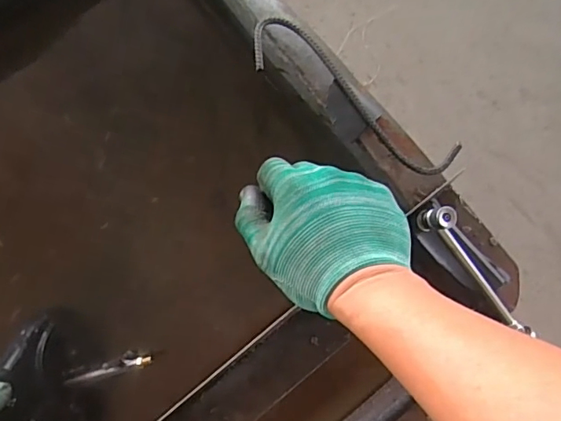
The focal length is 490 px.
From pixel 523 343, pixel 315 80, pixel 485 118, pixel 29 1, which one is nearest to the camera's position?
pixel 523 343

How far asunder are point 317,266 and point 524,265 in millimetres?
1123

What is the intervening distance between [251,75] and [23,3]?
26.5 centimetres

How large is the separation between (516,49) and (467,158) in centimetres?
33.3

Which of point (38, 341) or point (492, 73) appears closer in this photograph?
point (38, 341)

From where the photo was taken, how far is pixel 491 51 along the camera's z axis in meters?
1.36

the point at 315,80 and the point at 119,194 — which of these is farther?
the point at 119,194

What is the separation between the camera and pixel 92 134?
1.978ft

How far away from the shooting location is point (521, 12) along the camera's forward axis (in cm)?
131.9

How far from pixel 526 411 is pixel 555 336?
117.9cm

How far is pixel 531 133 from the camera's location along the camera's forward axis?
132.4 centimetres

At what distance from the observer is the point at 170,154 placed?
2.045 feet

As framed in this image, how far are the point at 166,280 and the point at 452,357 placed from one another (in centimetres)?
43.7

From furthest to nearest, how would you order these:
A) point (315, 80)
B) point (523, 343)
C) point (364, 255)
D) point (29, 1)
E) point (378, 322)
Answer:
point (29, 1) > point (315, 80) > point (364, 255) > point (378, 322) > point (523, 343)

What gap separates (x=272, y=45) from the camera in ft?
1.47

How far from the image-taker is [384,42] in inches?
51.39

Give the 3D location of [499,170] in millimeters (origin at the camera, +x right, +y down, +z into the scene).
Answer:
(585, -106, 1312)

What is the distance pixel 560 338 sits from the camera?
1205 millimetres

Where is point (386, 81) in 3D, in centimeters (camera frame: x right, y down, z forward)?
(28.6, -34.7, 131.8)

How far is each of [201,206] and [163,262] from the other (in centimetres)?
8.6

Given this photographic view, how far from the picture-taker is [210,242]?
0.62 meters

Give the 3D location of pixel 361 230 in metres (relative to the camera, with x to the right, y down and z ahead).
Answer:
(0.056, 0.014, 0.337)

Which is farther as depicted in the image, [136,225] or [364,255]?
[136,225]
